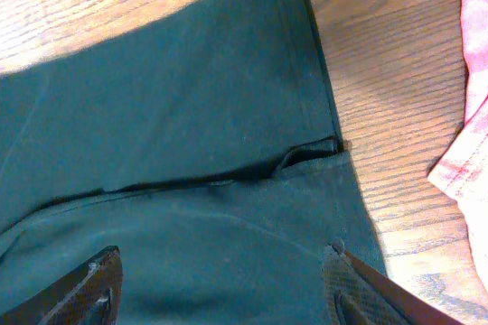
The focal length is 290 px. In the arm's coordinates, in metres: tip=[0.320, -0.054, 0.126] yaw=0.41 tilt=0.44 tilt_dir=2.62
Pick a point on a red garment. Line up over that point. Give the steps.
Red garment: pixel (471, 174)
Spot straight below the gripper: (269, 193)
Offset right in the image ≈ 0.126 m
Offset up in the image ≈ 0.021 m
Image right, in the arm's axes = (cos(yaw), sin(yaw)) = (cos(0.41), sin(0.41)) = (0.917, 0.399)
Image up, in the arm's axes = (-sin(yaw), cos(yaw)) = (-0.399, 0.917)
Move = offset right × image right + offset up × image up = 0.126 × (0.917, 0.399) + 0.021 × (-0.399, 0.917) = (0.107, 0.070) m
Target = tip + move = (0.320, -0.054) + (0.107, 0.070) = (0.427, 0.016) m
Length of the move = √(0.107² + 0.070²) = 0.128 m
Lined up before the move (within 0.02 m)? 0.128 ≥ 0.02, so no
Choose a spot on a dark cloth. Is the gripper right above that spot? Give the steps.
Dark cloth: pixel (119, 147)
Spot straight below the gripper: (269, 193)
Offset right in the image ≈ -0.133 m
Offset up in the image ≈ 0.034 m
Image right, in the arm's axes = (cos(yaw), sin(yaw)) = (cos(0.41), sin(0.41)) = (0.917, 0.399)
Image up, in the arm's axes = (-sin(yaw), cos(yaw)) = (-0.399, 0.917)
Move = offset right × image right + offset up × image up = -0.133 × (0.917, 0.399) + 0.034 × (-0.399, 0.917) = (-0.136, -0.022) m
Target = tip + move = (0.320, -0.054) + (-0.136, -0.022) = (0.184, -0.076) m
Length of the move = √((-0.136)² + (-0.022)²) = 0.138 m
Lined up (within 0.02 m)? 0.138 ≥ 0.02, so no
